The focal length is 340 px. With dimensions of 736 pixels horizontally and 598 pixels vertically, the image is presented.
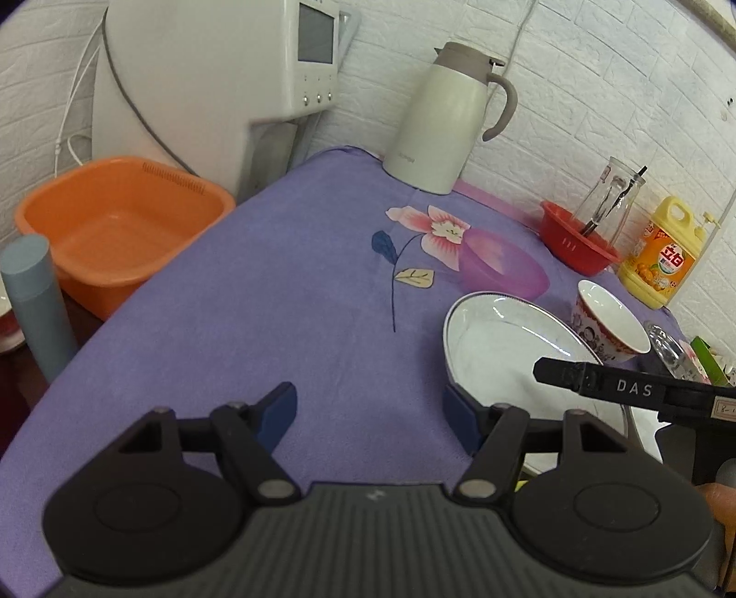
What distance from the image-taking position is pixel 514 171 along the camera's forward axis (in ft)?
1.999

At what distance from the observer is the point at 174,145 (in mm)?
445

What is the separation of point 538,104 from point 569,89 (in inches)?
3.03

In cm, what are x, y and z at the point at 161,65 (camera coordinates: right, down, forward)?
(-34.2, -37.8, 35.6)

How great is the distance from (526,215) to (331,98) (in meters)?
0.436

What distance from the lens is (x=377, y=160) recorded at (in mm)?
588

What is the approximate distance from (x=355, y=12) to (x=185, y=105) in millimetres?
351

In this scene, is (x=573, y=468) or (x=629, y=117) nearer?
(x=573, y=468)

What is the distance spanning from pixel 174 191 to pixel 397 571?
58.9cm

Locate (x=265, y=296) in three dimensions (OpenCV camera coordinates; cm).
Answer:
(-7.9, -0.7, 23.1)

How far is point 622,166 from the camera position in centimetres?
42.7

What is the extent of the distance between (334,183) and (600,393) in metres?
0.383

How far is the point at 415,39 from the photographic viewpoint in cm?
49.2

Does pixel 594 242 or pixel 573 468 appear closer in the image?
pixel 573 468

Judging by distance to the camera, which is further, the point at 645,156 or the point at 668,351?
the point at 645,156

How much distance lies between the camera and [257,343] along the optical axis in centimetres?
20.0

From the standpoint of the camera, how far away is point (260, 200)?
0.330m

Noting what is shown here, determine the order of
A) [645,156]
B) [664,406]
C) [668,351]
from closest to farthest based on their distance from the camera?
1. [664,406]
2. [668,351]
3. [645,156]

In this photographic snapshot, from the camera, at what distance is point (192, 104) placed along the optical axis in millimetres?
399

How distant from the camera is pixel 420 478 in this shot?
17.0cm

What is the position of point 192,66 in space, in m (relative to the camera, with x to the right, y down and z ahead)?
(-0.277, -0.355, 0.360)

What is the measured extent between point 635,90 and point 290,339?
761mm

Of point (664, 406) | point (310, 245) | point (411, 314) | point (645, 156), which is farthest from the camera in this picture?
point (645, 156)
